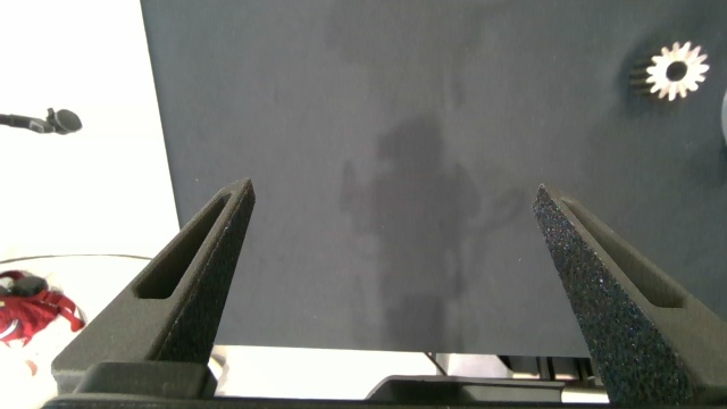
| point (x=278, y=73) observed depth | 35.0 centimeters |
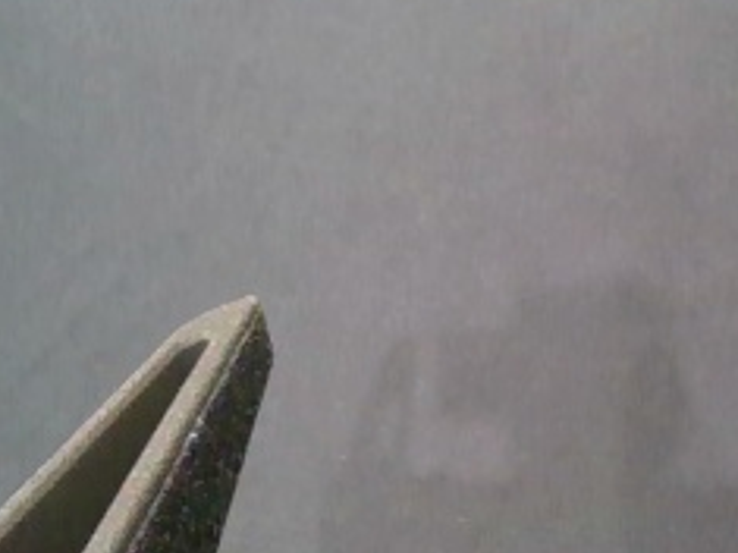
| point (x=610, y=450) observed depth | 23.8 centimeters |
